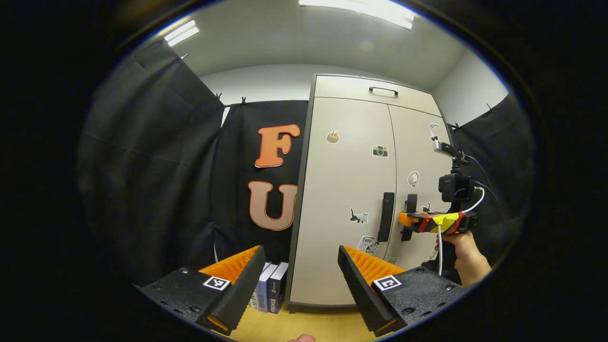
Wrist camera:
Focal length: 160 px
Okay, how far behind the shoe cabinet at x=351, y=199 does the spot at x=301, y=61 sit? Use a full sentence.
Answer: In this image, the spot at x=301, y=61 is behind the shoe cabinet at x=351, y=199 by roughly 47.8in.
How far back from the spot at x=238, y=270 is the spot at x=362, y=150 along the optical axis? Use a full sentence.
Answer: The depth gap between the spot at x=238, y=270 and the farther spot at x=362, y=150 is 12.3in.
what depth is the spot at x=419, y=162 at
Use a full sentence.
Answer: The depth at the spot at x=419, y=162 is 14.1in.
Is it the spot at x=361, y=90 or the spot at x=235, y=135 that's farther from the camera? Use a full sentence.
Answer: Comparing the spot at x=361, y=90 with the spot at x=235, y=135, the object at greater depth is the spot at x=235, y=135.
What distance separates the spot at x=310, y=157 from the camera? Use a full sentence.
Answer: Measured from the camera, the spot at x=310, y=157 is 16.1in away.
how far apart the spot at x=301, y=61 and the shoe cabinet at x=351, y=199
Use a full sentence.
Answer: The actual distance between the spot at x=301, y=61 and the shoe cabinet at x=351, y=199 is close to 88.3in.
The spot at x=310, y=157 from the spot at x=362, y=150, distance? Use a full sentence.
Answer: The real-world distance between the spot at x=310, y=157 and the spot at x=362, y=150 is approximately 5.9in.
